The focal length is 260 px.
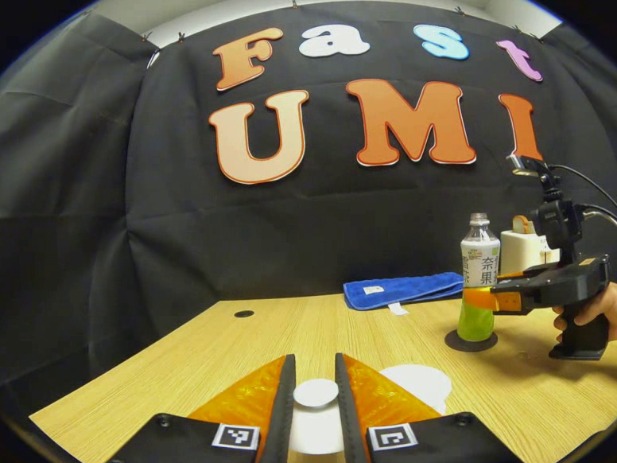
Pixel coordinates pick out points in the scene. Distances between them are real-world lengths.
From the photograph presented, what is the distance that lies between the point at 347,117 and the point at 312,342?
671mm

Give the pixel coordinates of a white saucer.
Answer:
(418, 381)

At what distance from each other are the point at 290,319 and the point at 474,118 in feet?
2.844

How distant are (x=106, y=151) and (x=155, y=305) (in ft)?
1.992

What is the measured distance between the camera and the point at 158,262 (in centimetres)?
73.1

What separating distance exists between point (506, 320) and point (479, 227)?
25.4 centimetres

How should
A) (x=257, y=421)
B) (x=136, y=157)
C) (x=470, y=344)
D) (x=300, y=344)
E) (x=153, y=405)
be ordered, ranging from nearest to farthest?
(x=257, y=421), (x=153, y=405), (x=470, y=344), (x=300, y=344), (x=136, y=157)

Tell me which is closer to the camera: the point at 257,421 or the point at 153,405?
the point at 257,421

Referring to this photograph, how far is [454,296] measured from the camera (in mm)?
559

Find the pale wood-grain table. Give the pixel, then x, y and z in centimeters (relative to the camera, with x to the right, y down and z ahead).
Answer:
(249, 341), at (-12.6, 25.9, 47.6)

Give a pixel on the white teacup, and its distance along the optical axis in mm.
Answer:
(319, 433), 72 mm

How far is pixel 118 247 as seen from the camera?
0.629 meters

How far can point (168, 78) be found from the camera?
2.342ft

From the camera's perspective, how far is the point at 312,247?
0.738 metres

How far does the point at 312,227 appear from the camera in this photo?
2.390 ft

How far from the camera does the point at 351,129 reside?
0.673 m

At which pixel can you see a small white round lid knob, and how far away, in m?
(315,391), 0.098 m

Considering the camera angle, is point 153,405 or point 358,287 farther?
point 358,287

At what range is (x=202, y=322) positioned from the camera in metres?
0.588

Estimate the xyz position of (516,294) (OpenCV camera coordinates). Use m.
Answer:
(0.249, 0.079, 0.220)

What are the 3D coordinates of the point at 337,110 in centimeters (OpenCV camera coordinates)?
(8.4, -40.6, 67.3)
